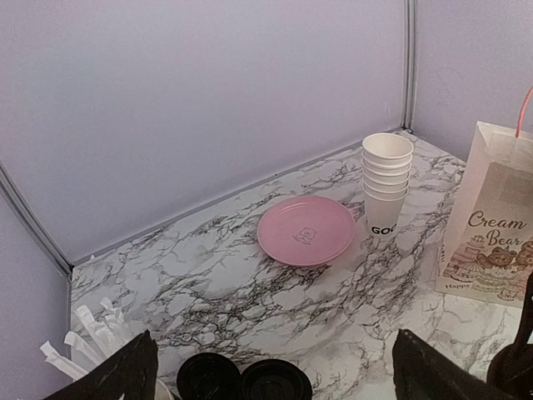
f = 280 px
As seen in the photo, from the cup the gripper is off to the left.
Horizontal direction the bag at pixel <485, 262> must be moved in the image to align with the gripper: left.
